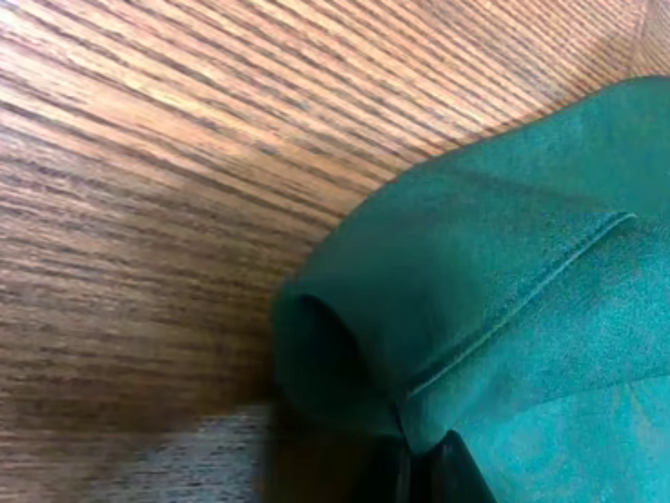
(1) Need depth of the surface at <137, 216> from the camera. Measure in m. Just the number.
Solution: 0.094
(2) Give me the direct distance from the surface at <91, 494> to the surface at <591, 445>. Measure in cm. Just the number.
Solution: 10.7
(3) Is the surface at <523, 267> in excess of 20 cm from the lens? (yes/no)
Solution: No.
